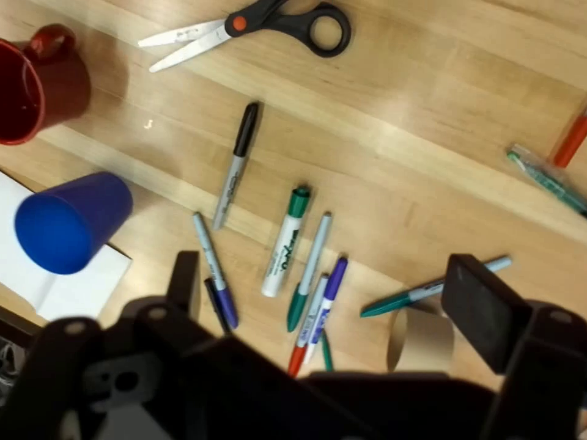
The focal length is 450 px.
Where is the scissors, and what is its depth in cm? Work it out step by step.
Position in the image: (258, 17)
Edges: (138, 42), (350, 24)
Apparent size = √((350 − 138)² + (42 − 24)²) = 213 px
Physical size ≈ 18.8 cm
Depth = focal length × physical size / apparent size = 450 × 18.8 / 213 = 39.7 cm
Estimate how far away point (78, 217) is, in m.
0.438
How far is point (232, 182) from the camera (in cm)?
43.1
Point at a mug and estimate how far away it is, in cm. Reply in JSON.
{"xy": [22, 86], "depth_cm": 44.6}
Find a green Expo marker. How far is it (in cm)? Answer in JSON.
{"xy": [299, 196], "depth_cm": 41.2}
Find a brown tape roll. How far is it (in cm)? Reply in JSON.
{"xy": [422, 330], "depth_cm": 39.7}
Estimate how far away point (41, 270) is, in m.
0.546
